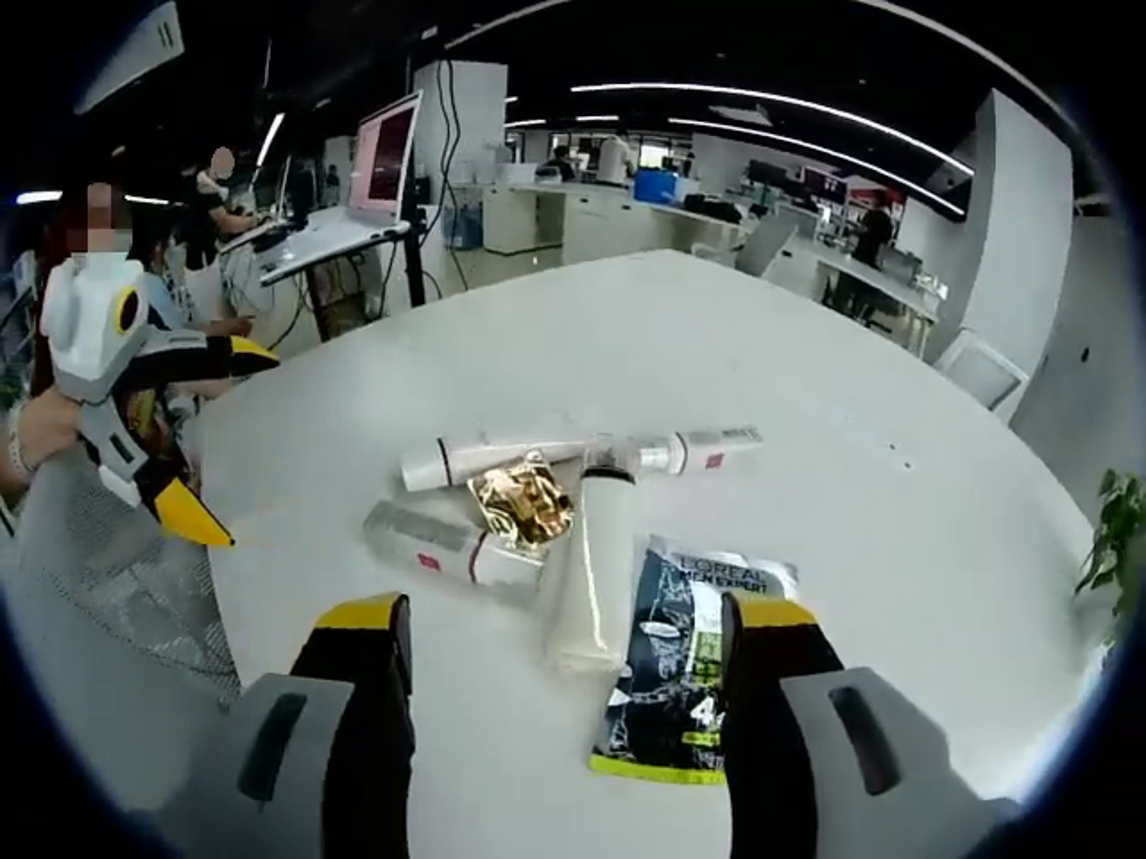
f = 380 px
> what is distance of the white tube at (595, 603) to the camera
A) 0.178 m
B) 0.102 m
A
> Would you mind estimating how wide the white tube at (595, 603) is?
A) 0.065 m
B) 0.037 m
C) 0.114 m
B
